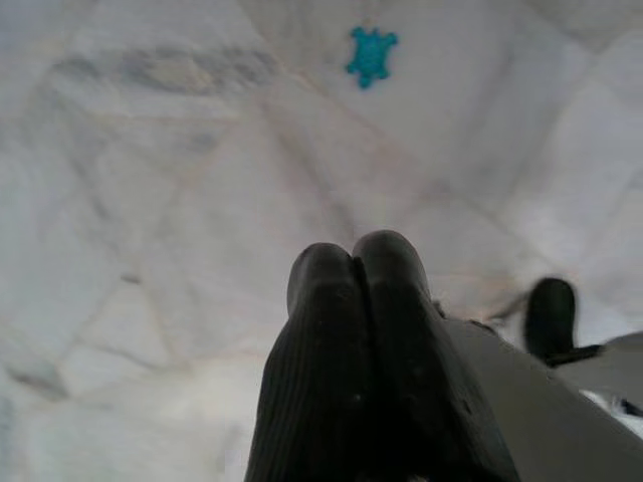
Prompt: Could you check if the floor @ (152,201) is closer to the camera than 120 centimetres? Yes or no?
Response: yes

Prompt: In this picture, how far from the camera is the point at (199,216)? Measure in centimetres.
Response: 65 centimetres

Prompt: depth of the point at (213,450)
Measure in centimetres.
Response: 66 centimetres

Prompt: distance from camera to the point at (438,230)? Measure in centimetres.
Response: 62 centimetres

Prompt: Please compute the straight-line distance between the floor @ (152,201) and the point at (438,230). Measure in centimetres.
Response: 46 centimetres

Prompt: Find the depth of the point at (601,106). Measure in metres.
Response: 0.60 metres

